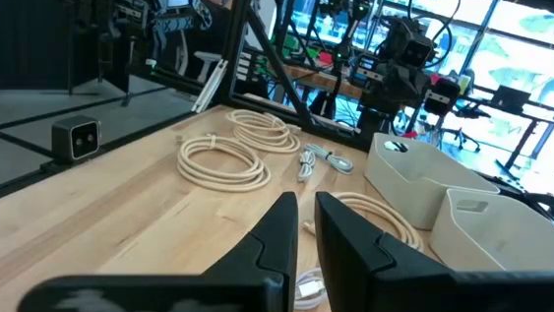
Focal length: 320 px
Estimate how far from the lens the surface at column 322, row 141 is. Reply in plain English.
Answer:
From the lens, the surface at column 322, row 141 is about 723 mm away.
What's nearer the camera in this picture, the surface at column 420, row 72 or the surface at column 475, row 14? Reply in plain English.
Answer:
Looking at the surface at column 420, row 72 and the surface at column 475, row 14, the camera sits closer to the surface at column 420, row 72.
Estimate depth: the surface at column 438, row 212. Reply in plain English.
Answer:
The distance between the lens and the surface at column 438, row 212 is 454 mm.
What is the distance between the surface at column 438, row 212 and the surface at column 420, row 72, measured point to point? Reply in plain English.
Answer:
The distance separating the surface at column 438, row 212 and the surface at column 420, row 72 is roughly 243 mm.
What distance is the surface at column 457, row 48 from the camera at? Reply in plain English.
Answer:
The distance between the lens and the surface at column 457, row 48 is 4181 mm.
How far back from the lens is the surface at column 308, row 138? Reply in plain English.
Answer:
Relative to the camera, the surface at column 308, row 138 sits at a depth of 722 mm.
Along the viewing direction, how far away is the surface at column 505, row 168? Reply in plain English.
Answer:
The scene depth at the surface at column 505, row 168 is 3703 mm.
